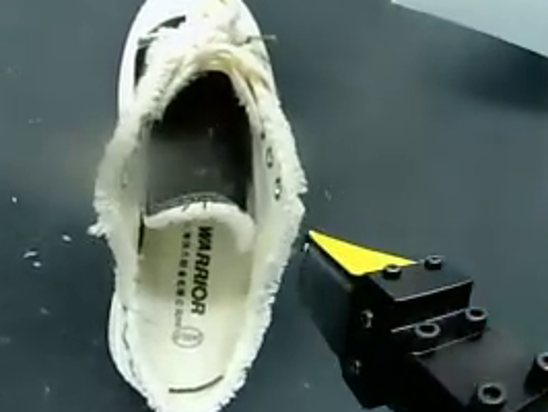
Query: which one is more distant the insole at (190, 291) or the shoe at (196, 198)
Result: the insole
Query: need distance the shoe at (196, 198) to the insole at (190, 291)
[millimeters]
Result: 74mm
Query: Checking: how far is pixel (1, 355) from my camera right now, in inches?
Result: 8.3in
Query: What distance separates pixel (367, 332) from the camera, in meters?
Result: 0.089m
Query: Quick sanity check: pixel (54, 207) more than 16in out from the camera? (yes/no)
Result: no
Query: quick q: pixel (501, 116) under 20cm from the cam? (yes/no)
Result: no
